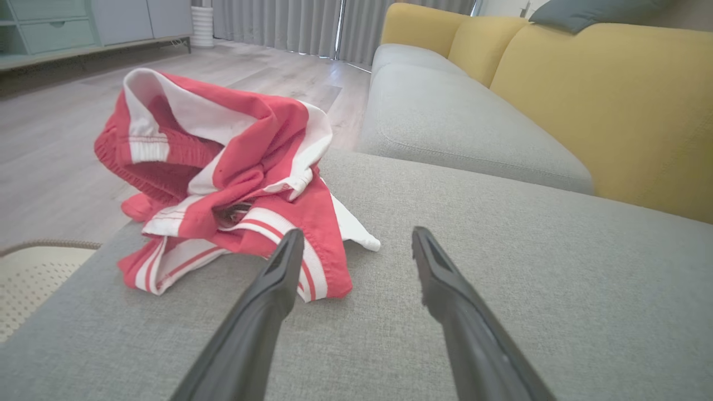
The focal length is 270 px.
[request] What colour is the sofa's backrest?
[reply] Mustard yellow
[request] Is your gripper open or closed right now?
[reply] My gripper is open, with a gap between its two fingers.
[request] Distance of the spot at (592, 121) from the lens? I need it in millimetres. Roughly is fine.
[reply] 720mm
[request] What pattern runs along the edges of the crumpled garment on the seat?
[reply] Contrasting stripes
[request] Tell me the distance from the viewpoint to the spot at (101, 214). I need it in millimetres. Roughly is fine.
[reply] 747mm
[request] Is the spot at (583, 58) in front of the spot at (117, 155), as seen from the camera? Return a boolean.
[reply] false
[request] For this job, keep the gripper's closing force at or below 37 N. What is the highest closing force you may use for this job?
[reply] The highest closing force I may use is 37 N.
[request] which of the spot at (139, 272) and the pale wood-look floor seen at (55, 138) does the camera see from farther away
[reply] the pale wood-look floor seen at (55, 138)
